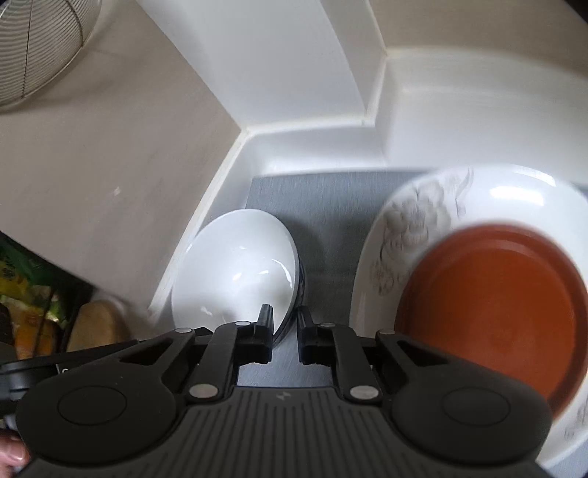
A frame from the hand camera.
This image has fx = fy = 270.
Would you say the mat at pixel 330,205 sits under 300 mm away from the camera? Answer yes or no.

yes

Would you say the brown dish at pixel 495,294 sits under 300 mm away from the camera? Answer yes or no.

yes

Would you say pixel 111,313 sits under 230 mm away from the camera? Answer yes or no.

no

Would you say the white plate at pixel 422,220 sits under 300 mm away from the camera? Answer yes or no.

yes

